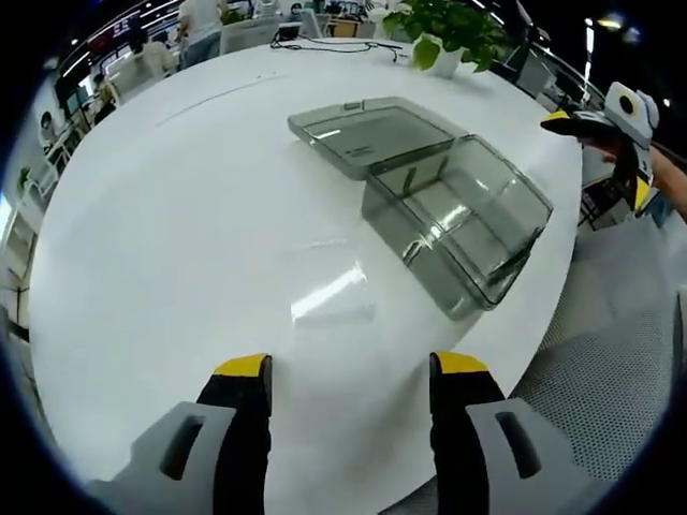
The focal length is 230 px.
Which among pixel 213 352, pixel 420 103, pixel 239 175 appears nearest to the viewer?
pixel 213 352

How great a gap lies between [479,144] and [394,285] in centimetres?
18.2

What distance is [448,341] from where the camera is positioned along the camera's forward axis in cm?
13.6

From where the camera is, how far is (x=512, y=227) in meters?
0.192

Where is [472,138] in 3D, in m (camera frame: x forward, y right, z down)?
(0.192, 0.134, -0.126)

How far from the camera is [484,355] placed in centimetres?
13.2

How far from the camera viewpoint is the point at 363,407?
0.113m

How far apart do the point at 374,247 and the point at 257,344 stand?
0.347ft

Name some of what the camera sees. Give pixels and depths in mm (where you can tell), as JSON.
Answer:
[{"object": "open plastic box", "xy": [461, 215], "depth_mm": 190}, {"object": "clear divider", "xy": [332, 291]}]

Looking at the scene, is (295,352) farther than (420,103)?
No

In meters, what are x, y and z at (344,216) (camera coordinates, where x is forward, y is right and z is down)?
(0.176, -0.003, -0.032)

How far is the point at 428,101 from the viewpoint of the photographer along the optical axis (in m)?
0.327

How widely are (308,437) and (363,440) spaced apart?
0.108 ft

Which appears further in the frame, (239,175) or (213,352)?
(239,175)

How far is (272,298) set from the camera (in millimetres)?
140

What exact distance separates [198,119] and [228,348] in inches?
13.26

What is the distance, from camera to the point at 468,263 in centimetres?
16.6

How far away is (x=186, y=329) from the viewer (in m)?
0.121
